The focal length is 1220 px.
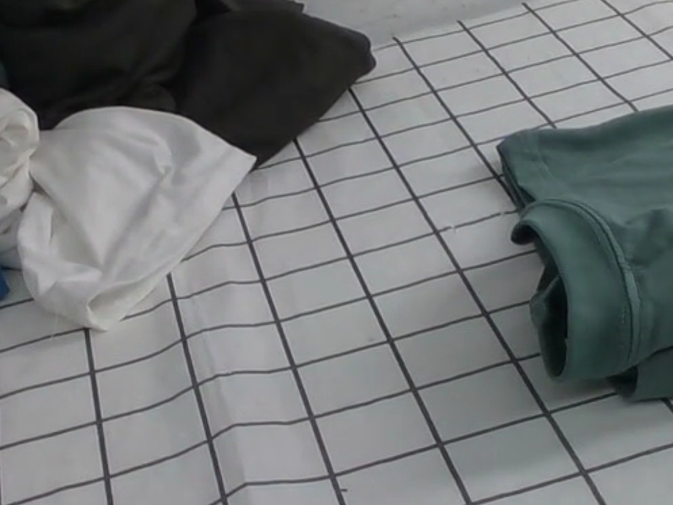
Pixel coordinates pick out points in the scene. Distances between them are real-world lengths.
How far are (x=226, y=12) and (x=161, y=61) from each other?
2.21 inches

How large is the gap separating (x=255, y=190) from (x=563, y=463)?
0.30m

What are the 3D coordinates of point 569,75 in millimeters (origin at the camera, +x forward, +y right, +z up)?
(786, 148, 112)

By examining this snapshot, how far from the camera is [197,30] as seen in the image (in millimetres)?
765

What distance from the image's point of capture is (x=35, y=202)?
67.5 cm

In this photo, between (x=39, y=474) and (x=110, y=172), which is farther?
(x=110, y=172)

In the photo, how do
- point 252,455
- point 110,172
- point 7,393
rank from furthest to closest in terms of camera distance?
point 110,172
point 7,393
point 252,455

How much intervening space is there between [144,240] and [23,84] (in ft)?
0.43

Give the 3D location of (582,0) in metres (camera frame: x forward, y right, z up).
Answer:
(0.885, 0.175, 0.178)

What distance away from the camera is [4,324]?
64.3cm

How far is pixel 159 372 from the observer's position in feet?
1.91

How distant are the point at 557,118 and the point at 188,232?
234 mm

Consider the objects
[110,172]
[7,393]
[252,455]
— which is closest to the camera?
[252,455]

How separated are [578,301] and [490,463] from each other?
2.96 inches

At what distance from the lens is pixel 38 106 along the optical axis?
2.349 feet

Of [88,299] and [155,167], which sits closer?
[88,299]

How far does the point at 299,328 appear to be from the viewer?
1.956 ft

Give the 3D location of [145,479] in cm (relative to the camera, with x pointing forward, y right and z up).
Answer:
(52.0, -8.2, -9.8)

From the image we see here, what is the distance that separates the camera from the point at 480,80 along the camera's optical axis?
798mm

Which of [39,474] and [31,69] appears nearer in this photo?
[39,474]

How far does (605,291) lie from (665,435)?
0.209ft

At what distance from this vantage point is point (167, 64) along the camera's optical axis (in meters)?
0.75

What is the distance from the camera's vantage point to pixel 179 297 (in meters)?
0.63
